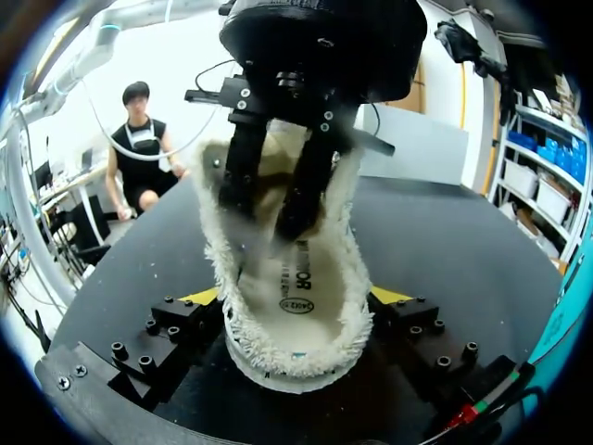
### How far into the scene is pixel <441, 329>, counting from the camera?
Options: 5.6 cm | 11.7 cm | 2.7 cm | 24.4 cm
5.6 cm

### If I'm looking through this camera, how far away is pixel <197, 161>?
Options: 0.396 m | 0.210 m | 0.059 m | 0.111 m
0.111 m

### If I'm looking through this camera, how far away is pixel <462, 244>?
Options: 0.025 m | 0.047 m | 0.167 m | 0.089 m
0.167 m

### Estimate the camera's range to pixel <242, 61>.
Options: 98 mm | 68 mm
68 mm

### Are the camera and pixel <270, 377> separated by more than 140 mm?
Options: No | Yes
No

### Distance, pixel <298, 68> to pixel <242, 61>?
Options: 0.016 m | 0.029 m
0.029 m

